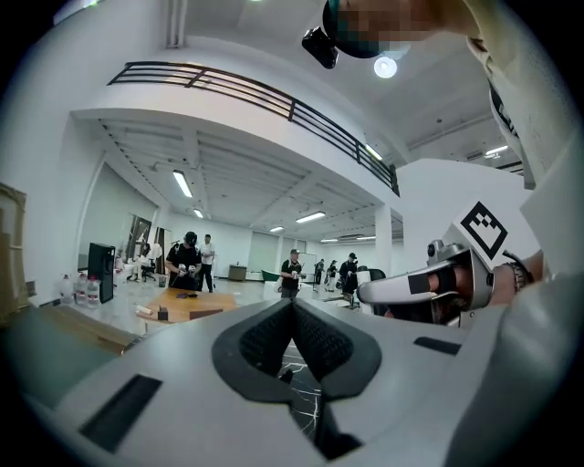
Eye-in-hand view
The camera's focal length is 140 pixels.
Depth to the spot at (x=280, y=184), please.
[A] 1.44 m
[B] 2.06 m
[C] 2.94 m
C
Depth to the spot at (x=408, y=224), please.
[A] 1.56 m
[B] 2.96 m
B
Depth to the spot at (x=286, y=196), please.
[A] 3.37 m
[B] 4.80 m
A
Depth to the spot at (x=391, y=208), please.
[A] 2.78 m
[B] 4.64 m
[C] 12.96 m
[D] 7.76 m
A
